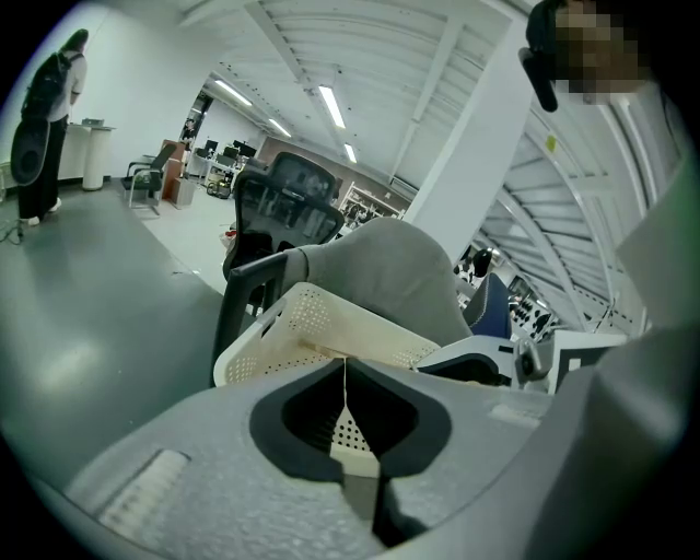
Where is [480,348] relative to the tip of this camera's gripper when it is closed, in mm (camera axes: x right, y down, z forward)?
(127, 18, 22)

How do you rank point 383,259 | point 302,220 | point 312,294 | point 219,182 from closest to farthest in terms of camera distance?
1. point 312,294
2. point 383,259
3. point 302,220
4. point 219,182

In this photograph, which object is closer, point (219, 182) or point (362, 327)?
point (362, 327)

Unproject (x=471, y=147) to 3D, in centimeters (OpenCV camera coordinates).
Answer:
(42.3, -44.3, 39.0)

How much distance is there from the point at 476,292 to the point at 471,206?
0.317 m

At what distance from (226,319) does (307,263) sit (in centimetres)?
17.1

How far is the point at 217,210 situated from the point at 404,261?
3935 mm

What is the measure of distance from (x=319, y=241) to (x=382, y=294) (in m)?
0.515

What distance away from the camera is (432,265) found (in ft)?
1.386

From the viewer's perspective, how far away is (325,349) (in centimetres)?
35.6

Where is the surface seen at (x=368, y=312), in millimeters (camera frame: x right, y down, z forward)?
(44, 72, 338)

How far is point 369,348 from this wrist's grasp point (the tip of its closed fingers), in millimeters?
272

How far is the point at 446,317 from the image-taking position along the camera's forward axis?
384 millimetres

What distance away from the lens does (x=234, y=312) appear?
0.574ft

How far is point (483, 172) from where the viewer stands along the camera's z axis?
41.0 centimetres

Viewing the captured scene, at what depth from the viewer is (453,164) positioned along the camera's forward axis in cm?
42.5

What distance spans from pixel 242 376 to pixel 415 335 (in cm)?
32.7

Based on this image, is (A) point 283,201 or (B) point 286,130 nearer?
(A) point 283,201

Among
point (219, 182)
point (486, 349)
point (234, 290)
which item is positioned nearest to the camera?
point (486, 349)

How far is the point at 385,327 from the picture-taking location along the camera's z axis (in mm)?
341

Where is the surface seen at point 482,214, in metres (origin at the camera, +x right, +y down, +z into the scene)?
(0.470, -0.218, 0.457)

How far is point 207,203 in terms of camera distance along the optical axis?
282.7cm

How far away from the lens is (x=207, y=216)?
8.023 ft

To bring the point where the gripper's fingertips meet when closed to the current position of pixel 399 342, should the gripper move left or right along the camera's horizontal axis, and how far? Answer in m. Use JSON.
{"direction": "right", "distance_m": 0.110}

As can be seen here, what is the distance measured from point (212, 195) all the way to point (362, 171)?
4255 mm

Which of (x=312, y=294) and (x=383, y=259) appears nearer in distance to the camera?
(x=312, y=294)

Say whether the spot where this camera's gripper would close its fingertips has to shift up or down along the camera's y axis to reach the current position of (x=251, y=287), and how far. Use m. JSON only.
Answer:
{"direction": "up", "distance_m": 0.042}
